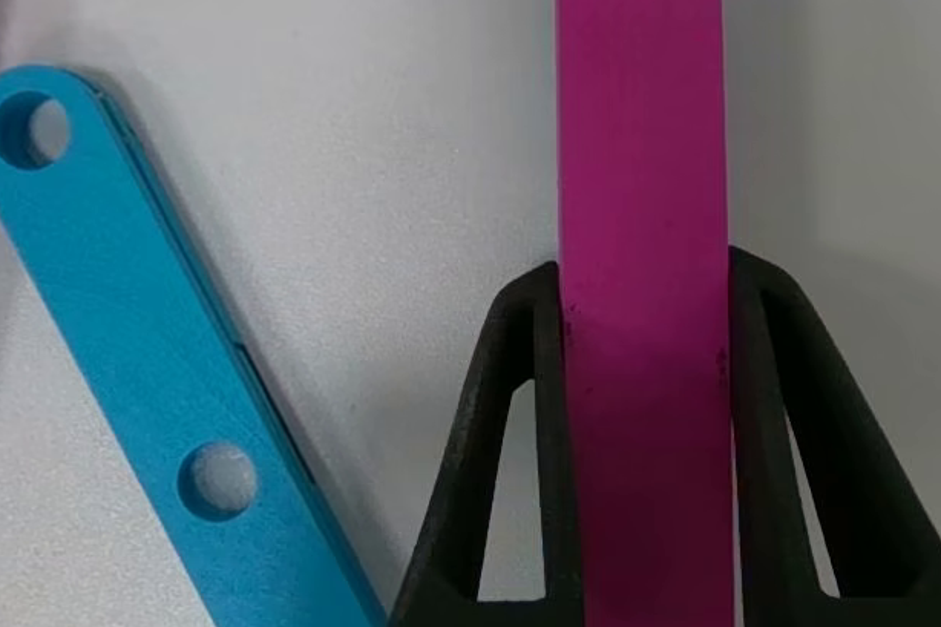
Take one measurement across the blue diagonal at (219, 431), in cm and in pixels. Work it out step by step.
Physical span ~ 1.9 cm
Edges: (136, 476), (274, 402)
Span in pixels = sqrt((274 - 136)**2 + (476 - 402)**2) = 157 px
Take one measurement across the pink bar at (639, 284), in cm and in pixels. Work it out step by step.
Physical span ~ 2.0 cm
Edges: (560, 286), (728, 282)
Span in pixels = sqrt((728 - 560)**2 + (286 - 282)**2) = 168 px
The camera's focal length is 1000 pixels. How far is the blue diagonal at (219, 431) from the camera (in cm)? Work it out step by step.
Distance = focal length * physical span / span in pixels = 1000 * 1.9 / 157 = 12.1 cm
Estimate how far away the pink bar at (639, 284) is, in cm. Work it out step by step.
Distance = focal length * physical span / span in pixels = 1000 * 2.0 / 168 = 11.9 cm
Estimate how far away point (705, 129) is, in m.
0.12
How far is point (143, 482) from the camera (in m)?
0.12
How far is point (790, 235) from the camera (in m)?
0.13
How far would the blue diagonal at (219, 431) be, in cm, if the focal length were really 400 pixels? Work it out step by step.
Distance = focal length * physical span / span in pixels = 400 * 1.9 / 157 = 4.8 cm
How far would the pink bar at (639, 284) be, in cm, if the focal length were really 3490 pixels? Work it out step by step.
Distance = focal length * physical span / span in pixels = 3490 * 2.0 / 168 = 41.5 cm
